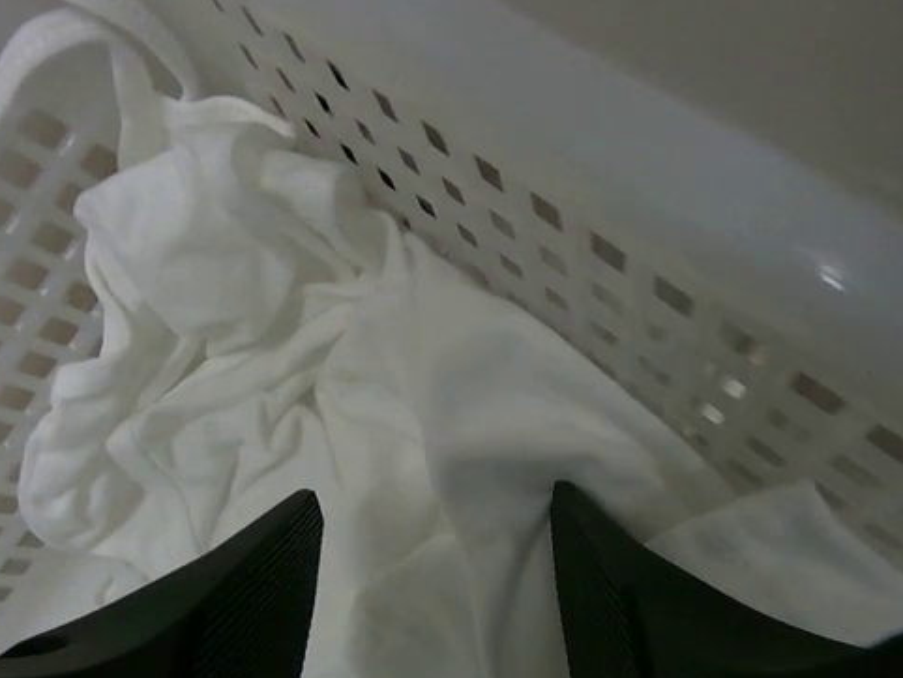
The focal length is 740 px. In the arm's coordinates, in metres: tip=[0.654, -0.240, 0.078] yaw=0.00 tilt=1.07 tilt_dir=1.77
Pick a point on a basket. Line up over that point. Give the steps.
Basket: pixel (431, 68)
Where the gripper would land: (436, 503)
Error right in the picture ≈ 0.023 m
Error up in the picture ≈ 0.057 m
Picture right, in the arm's axes = (cos(yaw), sin(yaw)) = (cos(0.00), sin(0.00)) = (1.000, 0.000)
Picture up, in the arm's axes = (-sin(yaw), cos(yaw)) = (0.000, 1.000)
Move = error right × picture right + error up × picture up = 0.023 × (1.000, 0.000) + 0.057 × (0.000, 1.000) = (0.023, 0.057) m
New position = tip + move = (0.654, -0.240) + (0.023, 0.057) = (0.677, -0.183) m
Length of the move = √(0.023² + 0.057²) = 0.061 m
Lined up before the move (within 0.02 m)? 0.061 ≥ 0.02, so no
